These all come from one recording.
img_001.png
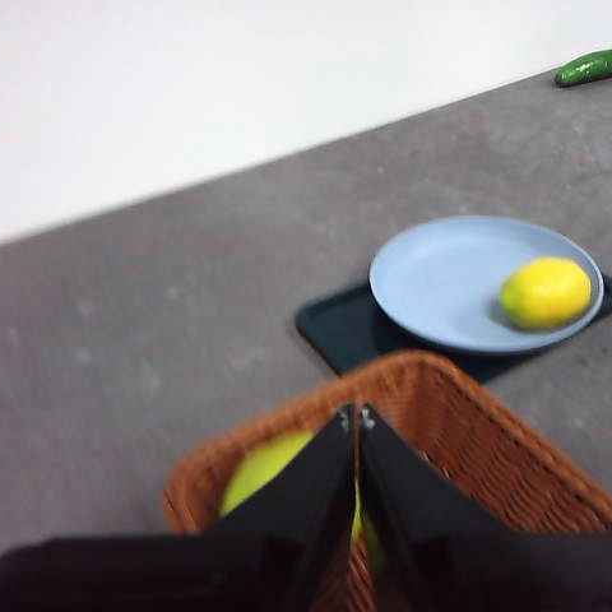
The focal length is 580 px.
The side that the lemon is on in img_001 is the right.
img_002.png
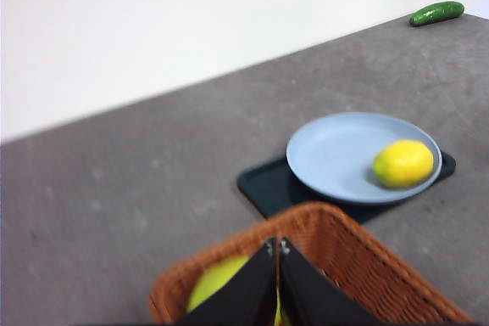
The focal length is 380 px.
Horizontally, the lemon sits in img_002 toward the right.
